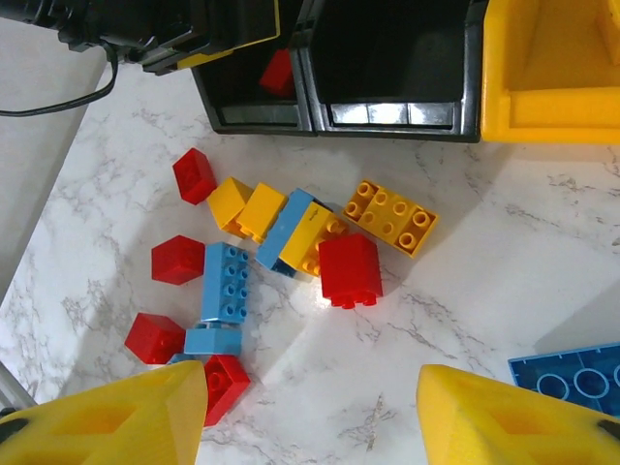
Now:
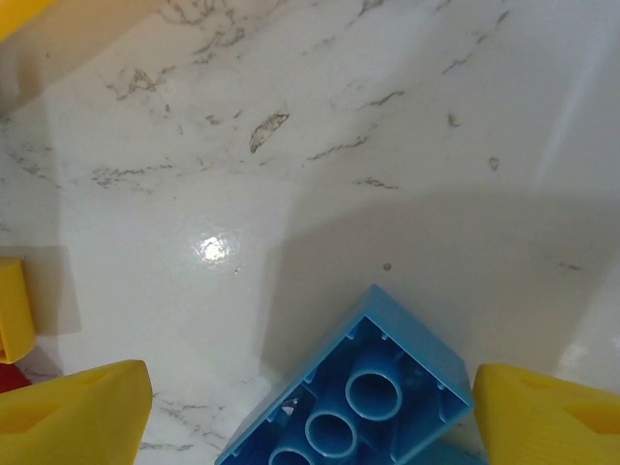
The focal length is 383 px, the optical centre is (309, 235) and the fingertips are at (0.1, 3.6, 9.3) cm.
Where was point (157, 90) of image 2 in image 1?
[576, 192]
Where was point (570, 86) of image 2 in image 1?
out of view
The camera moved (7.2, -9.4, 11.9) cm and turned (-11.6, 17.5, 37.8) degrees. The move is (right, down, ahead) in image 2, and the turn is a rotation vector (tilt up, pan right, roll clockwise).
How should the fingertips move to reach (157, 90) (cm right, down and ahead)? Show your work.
Same point in image 1: (576, 192)
Lens distortion: small
Corrected for the turn = (576, 192) rotated by (11.6, -17.5, -37.8) degrees = (351, 12)
Parallax in x = 351 − 157 = 194 px
Pixels from centre = 351 − 309 = 42 px
Depth = (focal length × move right − pixels from centre × move ahead) ÷ parallax = (383 × 7.2 − 42 × 11.9) ÷ 194 = (2757.6 − 499.8) ÷ 194 = 2257.8 ÷ 194 = 11.6 cm
Right of the camera = (x − centre x) × depth ÷ focal length = (157 − 309) × 11.6 ÷ 383 = -4.6 cm
Down from the camera = (y − centre y) × depth ÷ focal length = (90 − 235) × 11.6 ÷ 383 = -4.4 cm
From the fingertips = (right, down, depth) − fingertips = (-4.6, -4.4, 11.6) − (0.1, 3.6, 9.3) = (-4.7, -8.0, 2.3) cm
Between the fingers? no
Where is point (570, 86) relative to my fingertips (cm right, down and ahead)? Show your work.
Same point in image 1: out of view, so can't triangulate
Depth by eye ≈ 8.5 cm
Right of the camera = (x − centre x) × depth ÷ focal length = (570 − 309) × 8.5 ÷ 383 = 5.8 cm
Down from the camera = (y − centre y) × depth ÷ focal length = (86 − 235) × 8.5 ÷ 383 = -3.3 cm
From the fingertips = (right, down, depth) − fingertips = (5.8, -3.3, 8.5) − (0.1, 3.6, 9.3) = (5.7, -6.9, -0.8) cm
Between the fingers? no
